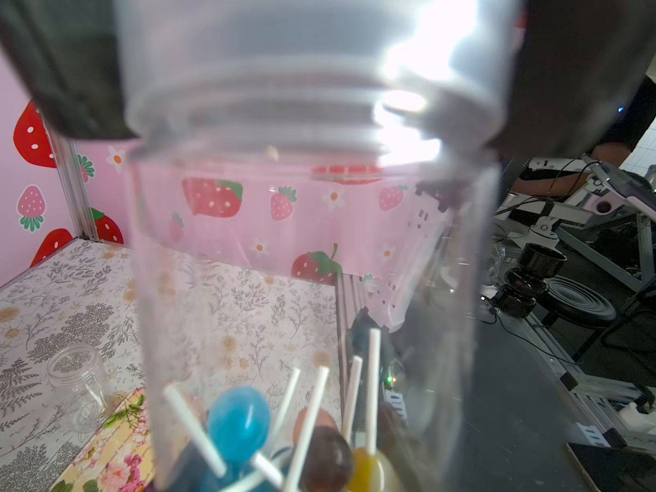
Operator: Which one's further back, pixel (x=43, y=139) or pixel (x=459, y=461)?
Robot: Pixel (x=43, y=139) is the farther one.
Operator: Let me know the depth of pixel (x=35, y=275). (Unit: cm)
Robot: About 55.4 cm.
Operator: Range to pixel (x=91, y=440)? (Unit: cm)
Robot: It's roughly 34.8 cm from the lens.
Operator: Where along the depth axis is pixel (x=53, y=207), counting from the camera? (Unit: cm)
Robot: Roughly 61.5 cm.
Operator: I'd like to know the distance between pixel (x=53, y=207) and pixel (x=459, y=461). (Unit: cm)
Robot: About 98.3 cm.
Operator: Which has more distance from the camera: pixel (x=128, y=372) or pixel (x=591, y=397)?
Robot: The more distant is pixel (x=591, y=397).
